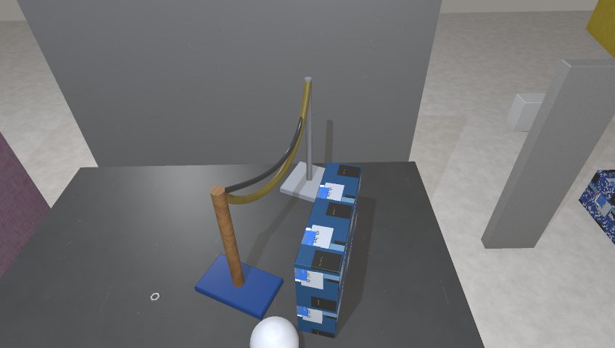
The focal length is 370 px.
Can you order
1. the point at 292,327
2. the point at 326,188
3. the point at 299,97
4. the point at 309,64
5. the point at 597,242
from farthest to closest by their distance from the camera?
the point at 597,242, the point at 299,97, the point at 309,64, the point at 326,188, the point at 292,327

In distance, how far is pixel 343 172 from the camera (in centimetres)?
57.5

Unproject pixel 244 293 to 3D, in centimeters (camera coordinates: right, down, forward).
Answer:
(-9.9, 18.8, 58.5)

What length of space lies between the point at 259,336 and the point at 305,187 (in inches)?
13.63

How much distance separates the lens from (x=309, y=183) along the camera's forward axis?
0.781 m

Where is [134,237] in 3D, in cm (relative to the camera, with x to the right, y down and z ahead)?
(-32.4, 11.9, 69.5)

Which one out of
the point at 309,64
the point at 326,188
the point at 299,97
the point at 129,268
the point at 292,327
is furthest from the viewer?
the point at 299,97

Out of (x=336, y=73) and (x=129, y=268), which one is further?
(x=336, y=73)

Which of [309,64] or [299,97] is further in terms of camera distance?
[299,97]

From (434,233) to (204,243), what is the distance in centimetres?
42.8

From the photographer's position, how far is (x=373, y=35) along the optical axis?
741 mm

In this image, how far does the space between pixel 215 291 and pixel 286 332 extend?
15.8 cm

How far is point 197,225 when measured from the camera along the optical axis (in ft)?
2.350

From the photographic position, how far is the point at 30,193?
0.891 meters

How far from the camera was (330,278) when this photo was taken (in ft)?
1.472

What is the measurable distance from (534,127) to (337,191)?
120.1cm

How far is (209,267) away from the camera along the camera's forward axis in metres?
0.623

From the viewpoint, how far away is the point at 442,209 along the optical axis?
2017mm

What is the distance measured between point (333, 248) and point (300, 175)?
35.5 cm

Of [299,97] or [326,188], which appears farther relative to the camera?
[299,97]

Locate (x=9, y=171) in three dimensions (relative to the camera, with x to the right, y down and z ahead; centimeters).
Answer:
(-66.6, -0.6, 82.9)

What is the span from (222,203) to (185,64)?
430 millimetres

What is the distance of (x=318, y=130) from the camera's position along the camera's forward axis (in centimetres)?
88.8
